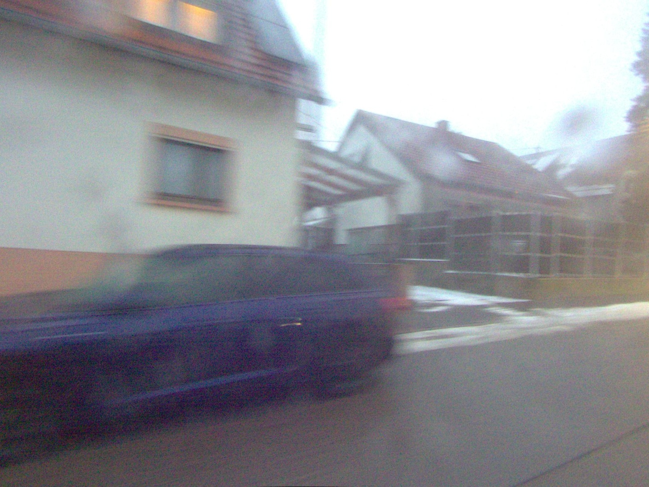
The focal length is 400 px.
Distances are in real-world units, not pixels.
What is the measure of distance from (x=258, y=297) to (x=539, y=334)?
5.94 m

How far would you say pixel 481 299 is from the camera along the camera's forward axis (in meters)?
10.5

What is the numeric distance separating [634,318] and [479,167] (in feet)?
38.8

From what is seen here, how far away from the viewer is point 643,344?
21.5 ft

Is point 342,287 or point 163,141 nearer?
point 342,287

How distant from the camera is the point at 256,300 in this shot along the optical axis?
3497mm

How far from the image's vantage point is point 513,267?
39.8 feet

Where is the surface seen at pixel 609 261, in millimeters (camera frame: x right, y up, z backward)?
(9813, -588, -14355)

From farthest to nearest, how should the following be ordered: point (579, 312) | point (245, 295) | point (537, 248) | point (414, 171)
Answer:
1. point (414, 171)
2. point (537, 248)
3. point (579, 312)
4. point (245, 295)

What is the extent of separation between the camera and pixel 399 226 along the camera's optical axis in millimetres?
16629

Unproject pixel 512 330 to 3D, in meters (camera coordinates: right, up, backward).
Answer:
(3.34, -1.49, -7.29)

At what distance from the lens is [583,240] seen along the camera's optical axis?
43.6 ft

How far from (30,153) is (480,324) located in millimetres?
8260

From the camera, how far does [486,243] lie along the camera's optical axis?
12.7 metres

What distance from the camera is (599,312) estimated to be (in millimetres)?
9430

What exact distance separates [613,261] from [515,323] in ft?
29.2

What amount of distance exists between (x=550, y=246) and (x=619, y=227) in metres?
4.03

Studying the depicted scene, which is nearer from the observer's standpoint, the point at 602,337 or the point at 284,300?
the point at 284,300

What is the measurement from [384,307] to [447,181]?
15.0 metres

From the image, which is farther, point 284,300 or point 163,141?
point 163,141

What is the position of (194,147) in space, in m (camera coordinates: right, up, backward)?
(-2.54, 1.77, -7.61)

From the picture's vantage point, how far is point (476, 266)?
12900 millimetres

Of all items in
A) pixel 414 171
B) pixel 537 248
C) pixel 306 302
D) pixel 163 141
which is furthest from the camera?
pixel 414 171
